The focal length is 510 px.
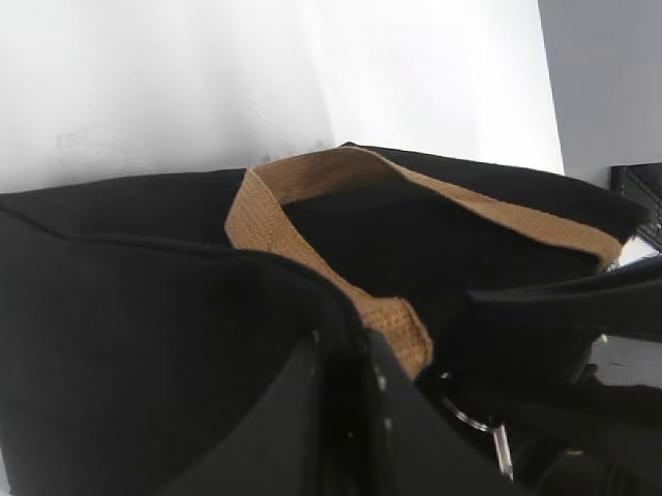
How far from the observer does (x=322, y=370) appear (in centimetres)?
10.1

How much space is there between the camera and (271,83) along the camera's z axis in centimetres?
36.6

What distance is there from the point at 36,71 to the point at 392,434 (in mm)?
263

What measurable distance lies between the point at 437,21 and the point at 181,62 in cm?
30.6

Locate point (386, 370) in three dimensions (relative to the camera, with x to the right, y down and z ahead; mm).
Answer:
(11, 28, 101)

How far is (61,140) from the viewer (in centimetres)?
26.6

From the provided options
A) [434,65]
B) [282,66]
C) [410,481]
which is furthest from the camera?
[434,65]

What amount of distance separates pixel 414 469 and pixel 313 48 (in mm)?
373

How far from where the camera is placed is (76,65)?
0.271 m

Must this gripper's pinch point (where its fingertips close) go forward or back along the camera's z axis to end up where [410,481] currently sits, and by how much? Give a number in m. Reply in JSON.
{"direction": "back", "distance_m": 0.054}

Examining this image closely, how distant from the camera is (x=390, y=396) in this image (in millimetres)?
92

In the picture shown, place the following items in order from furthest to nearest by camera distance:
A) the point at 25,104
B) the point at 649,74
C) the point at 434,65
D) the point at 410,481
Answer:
the point at 649,74 > the point at 434,65 > the point at 25,104 > the point at 410,481

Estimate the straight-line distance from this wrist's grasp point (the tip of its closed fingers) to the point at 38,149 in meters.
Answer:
0.215

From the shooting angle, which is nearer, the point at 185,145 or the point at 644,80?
the point at 185,145

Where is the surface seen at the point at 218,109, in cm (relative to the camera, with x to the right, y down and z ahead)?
(-7.3, -8.0, 33.3)

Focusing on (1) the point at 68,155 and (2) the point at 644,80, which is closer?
(1) the point at 68,155

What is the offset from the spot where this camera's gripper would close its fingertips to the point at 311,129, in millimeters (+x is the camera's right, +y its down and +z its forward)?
(-17, -110, 271)

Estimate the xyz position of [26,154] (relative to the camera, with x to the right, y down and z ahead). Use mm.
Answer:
(-151, -38, 254)

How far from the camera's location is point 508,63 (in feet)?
2.059

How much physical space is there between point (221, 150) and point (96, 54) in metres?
0.089

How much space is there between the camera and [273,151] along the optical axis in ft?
1.191

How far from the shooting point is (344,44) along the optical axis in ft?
1.387

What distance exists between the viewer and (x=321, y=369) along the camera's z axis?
10.1cm

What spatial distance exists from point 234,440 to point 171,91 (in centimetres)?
27.3

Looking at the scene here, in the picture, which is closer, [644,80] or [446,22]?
[446,22]

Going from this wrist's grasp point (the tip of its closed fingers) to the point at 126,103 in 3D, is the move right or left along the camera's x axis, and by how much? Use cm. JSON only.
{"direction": "left", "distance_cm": 11.8}

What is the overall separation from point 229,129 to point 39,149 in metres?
0.115
